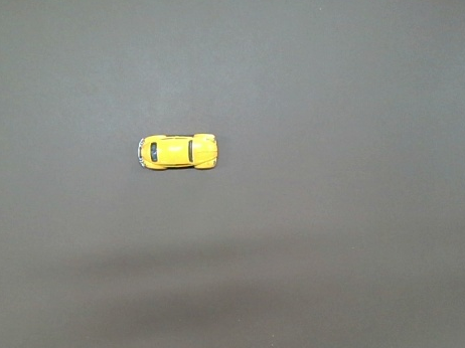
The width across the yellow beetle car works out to four centimetres.
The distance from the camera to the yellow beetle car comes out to fifty-three centimetres.
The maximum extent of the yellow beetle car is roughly eleven centimetres.
